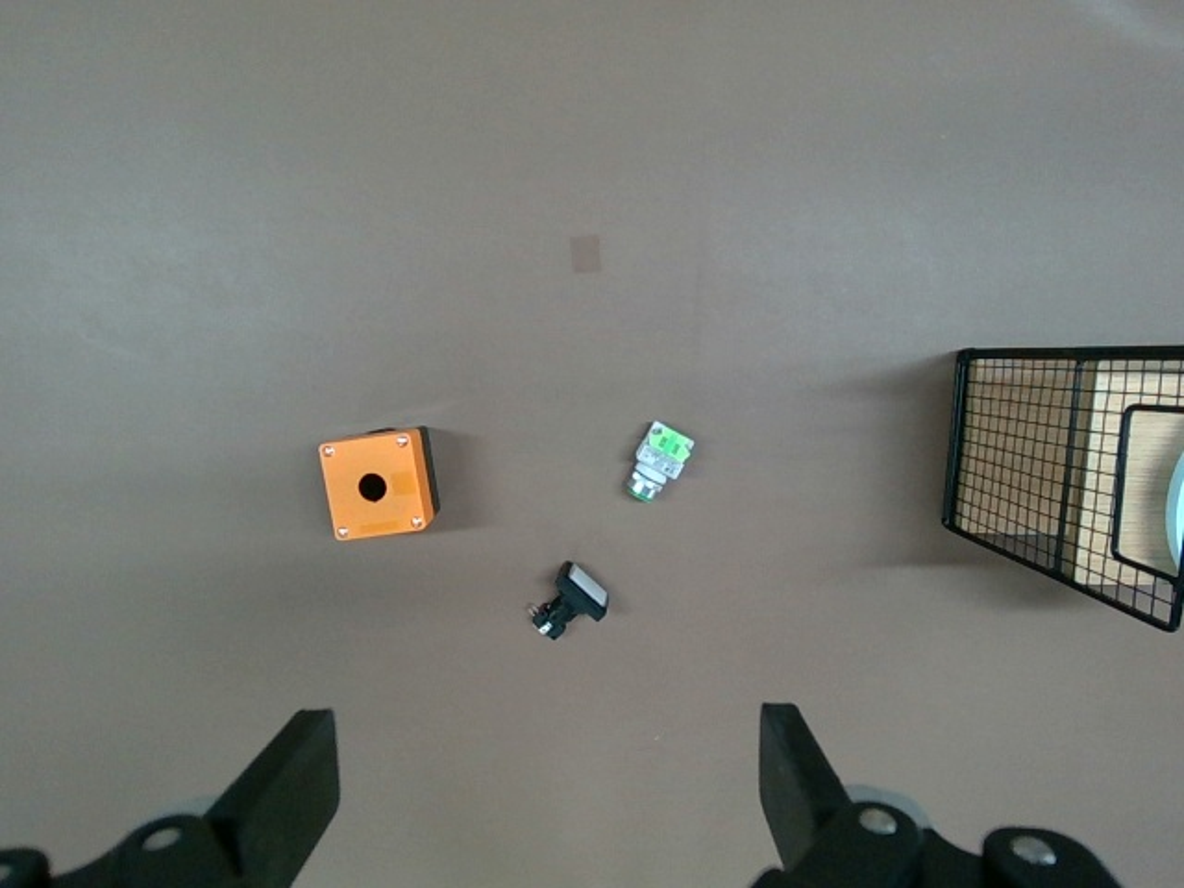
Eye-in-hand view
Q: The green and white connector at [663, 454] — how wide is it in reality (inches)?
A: 1.6
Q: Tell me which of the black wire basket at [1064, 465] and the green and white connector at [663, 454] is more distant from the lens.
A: green and white connector
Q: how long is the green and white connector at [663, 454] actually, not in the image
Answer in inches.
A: 2.5
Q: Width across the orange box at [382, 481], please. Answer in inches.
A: 3.2
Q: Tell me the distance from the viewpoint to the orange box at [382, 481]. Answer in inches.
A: 21.8
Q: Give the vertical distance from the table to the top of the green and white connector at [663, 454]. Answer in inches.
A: 1.0
